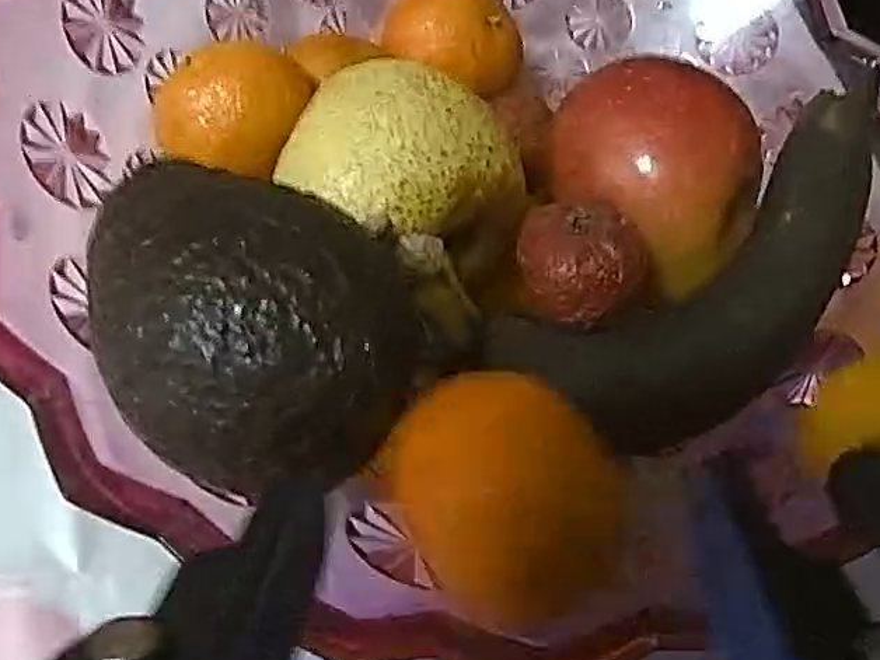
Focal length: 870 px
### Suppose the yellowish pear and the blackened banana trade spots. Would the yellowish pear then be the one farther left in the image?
no

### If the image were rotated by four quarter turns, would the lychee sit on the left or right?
right

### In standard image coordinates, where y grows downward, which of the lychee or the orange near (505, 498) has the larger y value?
the orange

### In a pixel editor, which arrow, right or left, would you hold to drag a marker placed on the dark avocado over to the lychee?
right

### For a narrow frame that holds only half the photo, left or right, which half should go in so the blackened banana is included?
right

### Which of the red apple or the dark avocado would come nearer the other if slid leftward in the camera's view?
the red apple

